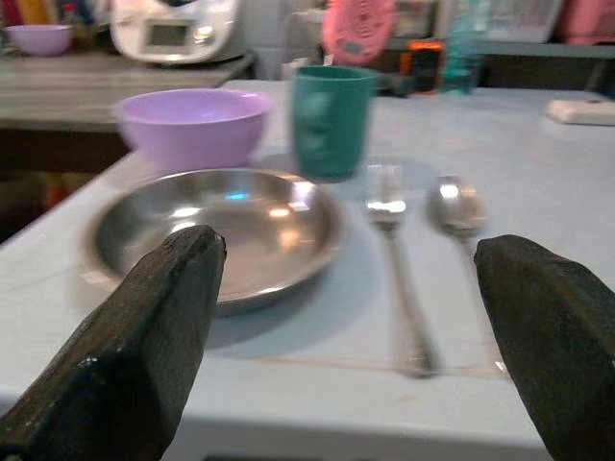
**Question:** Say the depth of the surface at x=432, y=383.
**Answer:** Its depth is about 181mm.

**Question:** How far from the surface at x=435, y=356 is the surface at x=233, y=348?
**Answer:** Just about 101mm.

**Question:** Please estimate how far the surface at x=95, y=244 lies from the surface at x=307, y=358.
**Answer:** Estimated: 140mm.

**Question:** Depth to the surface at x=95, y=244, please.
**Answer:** 228mm from the camera.

